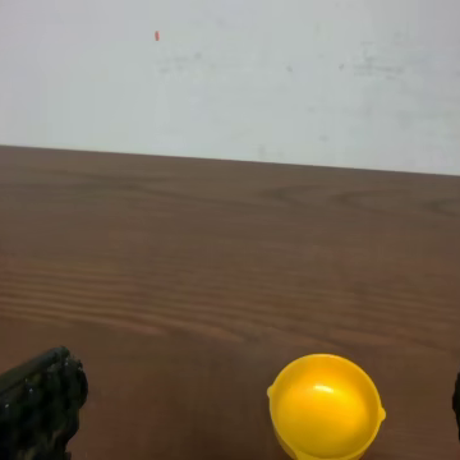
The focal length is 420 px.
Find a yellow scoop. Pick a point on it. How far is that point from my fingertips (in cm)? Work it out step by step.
Where the fingertips would meet: at (270, 377), depth ≈ 9.5 cm
Yellow scoop: at (327, 413), depth ≈ 26.1 cm
Ahead = object depth - fingertip depth = 26.1 - 9.5 = 16.6 cm
Right of the fingertips ≈ 3.5 cm
Down from the fingertips ≈ 8.1 cm
Total distance = √(ahead² + right² + down²) = √(16.6² + 3.5² + 8.1²) = 18.8 cm
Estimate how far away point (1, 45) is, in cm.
55.6
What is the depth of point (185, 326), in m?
0.327
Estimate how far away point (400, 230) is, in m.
0.464
